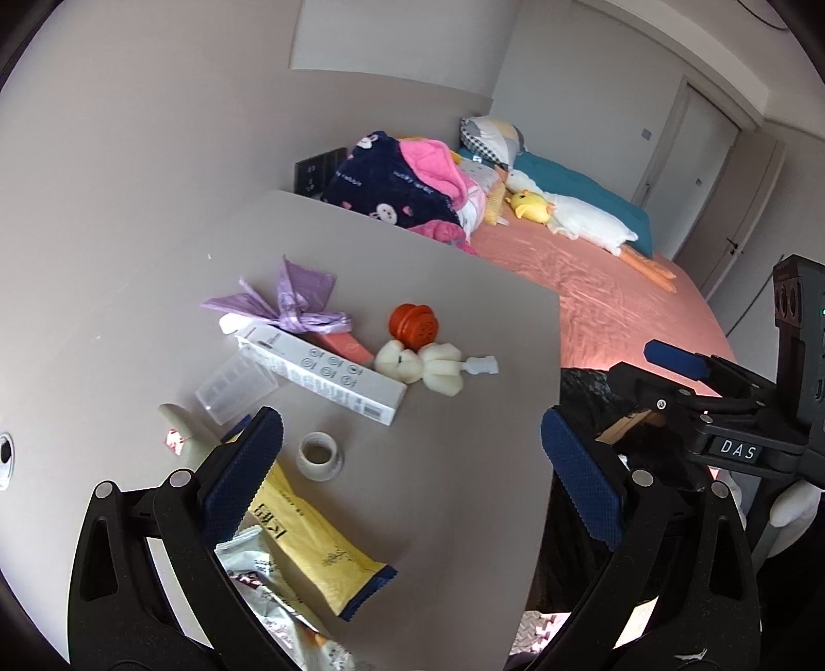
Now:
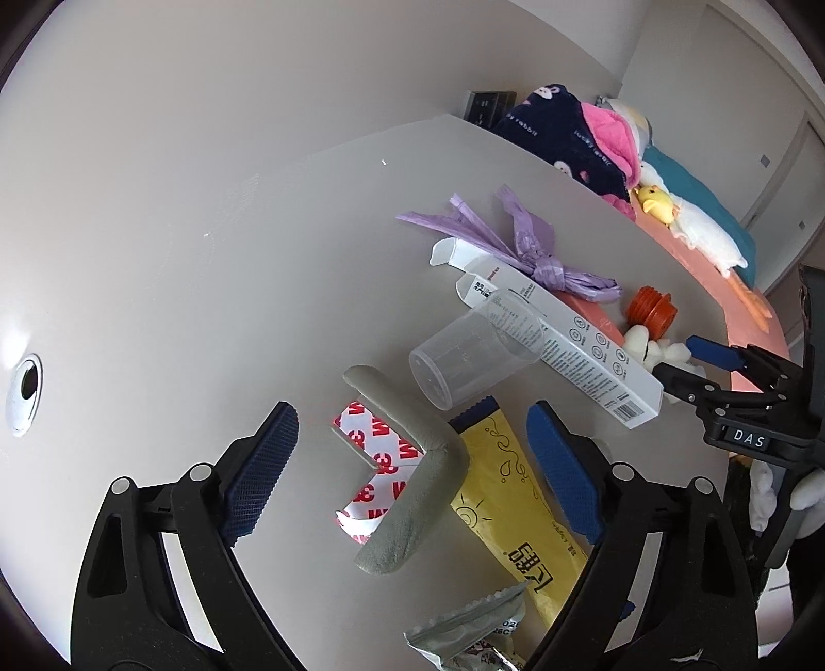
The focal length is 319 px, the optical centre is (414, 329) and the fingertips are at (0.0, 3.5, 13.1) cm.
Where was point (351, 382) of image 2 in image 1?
[162, 414]
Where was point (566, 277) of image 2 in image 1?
[301, 322]
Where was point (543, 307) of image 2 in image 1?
[284, 348]
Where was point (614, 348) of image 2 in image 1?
[346, 365]
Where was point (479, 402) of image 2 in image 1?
[242, 419]
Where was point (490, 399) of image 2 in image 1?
[248, 415]
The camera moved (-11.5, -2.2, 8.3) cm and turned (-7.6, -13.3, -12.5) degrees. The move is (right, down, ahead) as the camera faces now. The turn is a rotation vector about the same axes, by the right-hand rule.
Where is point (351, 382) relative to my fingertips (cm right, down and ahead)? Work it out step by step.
In image 1: (162, 414)
Lens distortion: too large to triangulate
Depth by eye ≈ 12.2 cm
Right of the camera = (x - centre x) × depth / focal length = (351 - 414) × 12.2 / 319 = -2.4 cm
Down from the camera = (y - centre y) × depth / focal length = (382 - 329) × 12.2 / 319 = 2.0 cm
From the fingertips = (right, down, depth) - fingertips = (-2.4, 2.0, 12.2) - (0.0, 3.5, 13.1) = (-2.4, -1.5, -0.9) cm
Would closing now pinch that exact spot? maybe
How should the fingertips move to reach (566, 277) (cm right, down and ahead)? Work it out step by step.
In image 1: (301, 322)
Lens distortion: too large to triangulate
Depth by eye ≈ 17.2 cm
Right of the camera ≈ 9.0 cm
Down from the camera ≈ -3.0 cm
From the fingertips = (right, down, depth) - fingertips = (9.0, -3.0, 17.2) - (0.0, 3.5, 13.1) = (9.0, -6.5, 4.1) cm
Would closing now pinch that exact spot? no
